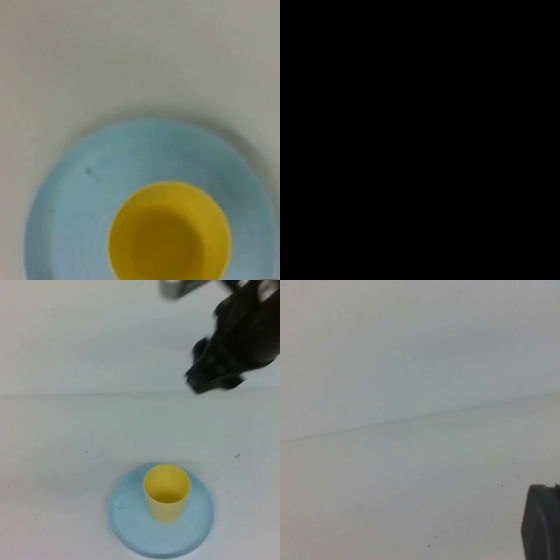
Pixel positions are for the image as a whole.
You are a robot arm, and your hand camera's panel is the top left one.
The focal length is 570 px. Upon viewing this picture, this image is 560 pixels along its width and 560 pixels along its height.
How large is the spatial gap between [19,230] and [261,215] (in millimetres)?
183

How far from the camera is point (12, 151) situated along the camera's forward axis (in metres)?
0.44

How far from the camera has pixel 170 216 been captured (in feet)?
1.34

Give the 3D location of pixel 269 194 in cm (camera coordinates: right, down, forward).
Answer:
(9.8, 4.1, 43.3)

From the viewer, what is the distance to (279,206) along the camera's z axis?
1.417 feet

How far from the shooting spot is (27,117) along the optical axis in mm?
444

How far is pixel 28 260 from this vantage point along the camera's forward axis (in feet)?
1.39

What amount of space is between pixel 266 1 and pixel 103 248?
0.764 feet

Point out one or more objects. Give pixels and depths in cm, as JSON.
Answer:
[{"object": "plate", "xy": [65, 252], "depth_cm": 42.7}]

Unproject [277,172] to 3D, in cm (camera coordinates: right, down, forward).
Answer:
(10.5, 2.5, 43.7)

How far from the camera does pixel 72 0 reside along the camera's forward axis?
463 millimetres

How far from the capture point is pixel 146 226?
408 mm

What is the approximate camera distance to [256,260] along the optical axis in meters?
0.42

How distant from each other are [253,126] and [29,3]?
0.663 ft

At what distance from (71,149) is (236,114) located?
13.1 cm
